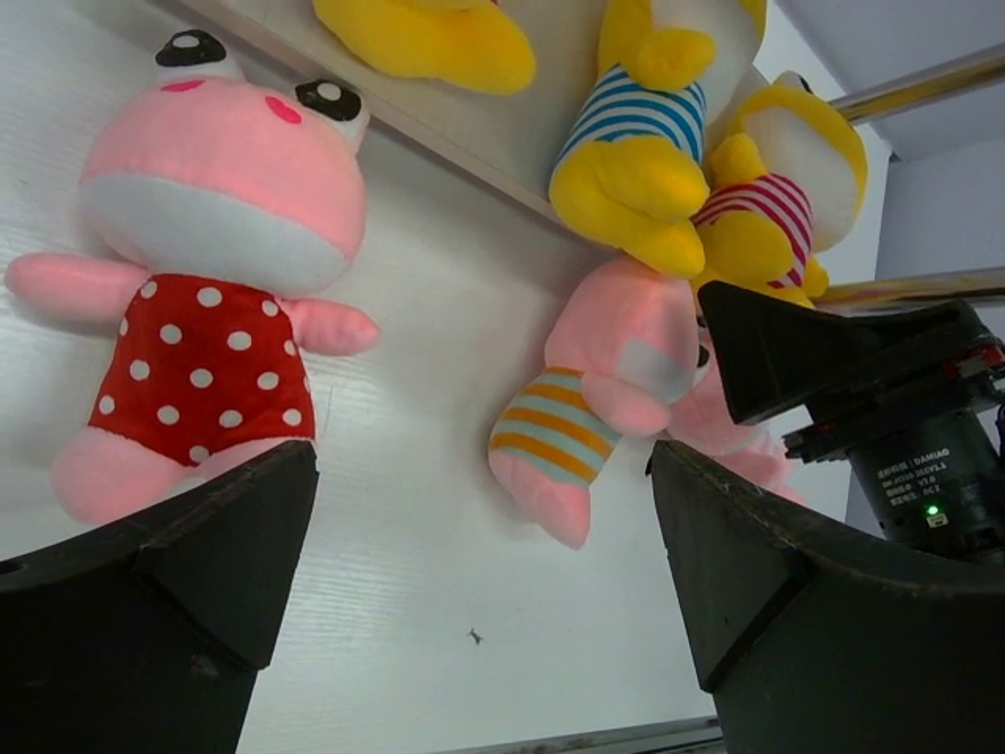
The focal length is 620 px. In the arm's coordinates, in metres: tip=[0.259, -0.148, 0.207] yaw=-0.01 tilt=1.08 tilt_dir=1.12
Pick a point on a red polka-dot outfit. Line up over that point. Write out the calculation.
Red polka-dot outfit: pixel (206, 300)
Where the gripper would land: (290, 434)
Error right in the picture ≈ -0.034 m
Error up in the picture ≈ 0.052 m
Picture right, in the arm's axes = (cos(yaw), sin(yaw)) = (cos(-0.01), sin(-0.01)) = (1.000, -0.010)
Picture up, in the arm's axes = (-sin(yaw), cos(yaw)) = (0.010, 1.000)
Move = error right · picture right + error up · picture up = -0.034 · (1.000, -0.010) + 0.052 · (0.010, 1.000) = (-0.033, 0.052) m
New position = tip + move = (0.259, -0.148) + (-0.033, 0.052) = (0.226, -0.096) m
Distance to move = √((-0.033)² + 0.052²) = 0.062 m
Lined up before the move (within 0.02 m)? 0.062 ≥ 0.02, so no
